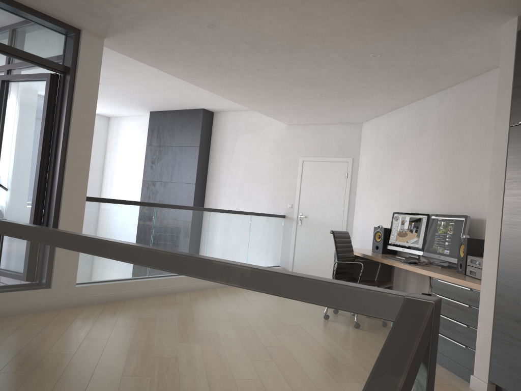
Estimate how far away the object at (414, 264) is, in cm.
457.6
